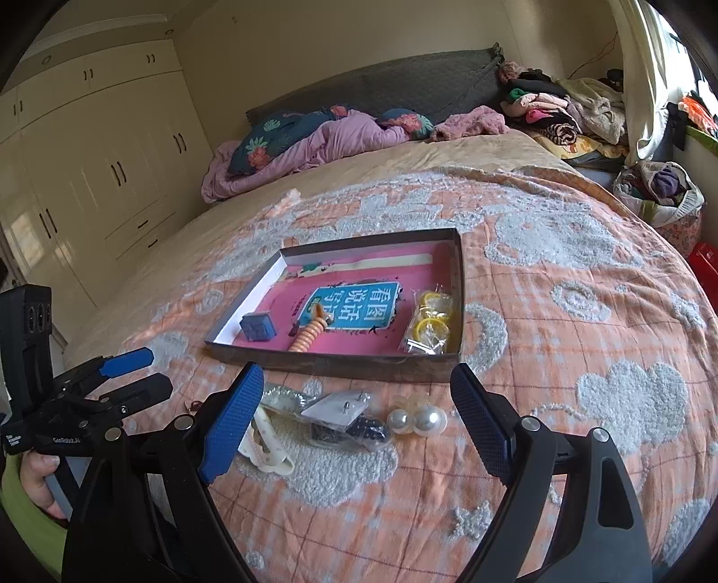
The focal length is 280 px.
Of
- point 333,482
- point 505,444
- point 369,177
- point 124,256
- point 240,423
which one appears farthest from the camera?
point 124,256

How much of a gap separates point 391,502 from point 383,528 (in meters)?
0.023

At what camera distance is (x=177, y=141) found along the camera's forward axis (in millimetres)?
1999

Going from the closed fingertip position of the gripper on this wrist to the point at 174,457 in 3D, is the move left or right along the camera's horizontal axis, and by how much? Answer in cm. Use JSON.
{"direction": "left", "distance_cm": 5.2}

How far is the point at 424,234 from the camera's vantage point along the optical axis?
0.387 metres

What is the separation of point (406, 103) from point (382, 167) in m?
1.133

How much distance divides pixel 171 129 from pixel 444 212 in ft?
9.306

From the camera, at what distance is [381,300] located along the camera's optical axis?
340 mm

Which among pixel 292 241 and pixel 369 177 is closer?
pixel 292 241

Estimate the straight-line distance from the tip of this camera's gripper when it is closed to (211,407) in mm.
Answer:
71

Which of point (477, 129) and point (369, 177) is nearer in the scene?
point (369, 177)

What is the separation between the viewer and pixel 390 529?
0.144 metres

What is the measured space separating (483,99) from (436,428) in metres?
2.067

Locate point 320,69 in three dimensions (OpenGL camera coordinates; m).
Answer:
(-0.301, 1.876, -1.718)

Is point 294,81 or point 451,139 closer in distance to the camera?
point 451,139

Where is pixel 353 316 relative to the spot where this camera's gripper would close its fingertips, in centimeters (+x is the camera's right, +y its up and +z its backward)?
(-0.5, 1.0, -20.2)

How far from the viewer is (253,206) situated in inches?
42.46

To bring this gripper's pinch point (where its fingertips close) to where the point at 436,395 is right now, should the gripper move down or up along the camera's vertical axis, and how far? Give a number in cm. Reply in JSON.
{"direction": "down", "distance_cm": 5.1}

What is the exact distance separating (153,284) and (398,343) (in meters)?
0.851

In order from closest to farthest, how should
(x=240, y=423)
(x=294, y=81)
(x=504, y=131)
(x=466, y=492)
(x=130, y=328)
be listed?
(x=240, y=423) < (x=466, y=492) < (x=130, y=328) < (x=504, y=131) < (x=294, y=81)

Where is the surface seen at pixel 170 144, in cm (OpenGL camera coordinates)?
(-180.3, 145.9, -192.1)

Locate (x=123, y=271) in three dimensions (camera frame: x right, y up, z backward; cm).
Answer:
(-189.7, 18.4, -164.2)

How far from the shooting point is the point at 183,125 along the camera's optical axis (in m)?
2.011

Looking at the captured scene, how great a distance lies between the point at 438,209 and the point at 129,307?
3.001ft

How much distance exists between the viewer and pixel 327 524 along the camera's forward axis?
6.19 inches

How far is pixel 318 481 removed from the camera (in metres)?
0.190

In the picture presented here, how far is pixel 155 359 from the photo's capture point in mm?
382
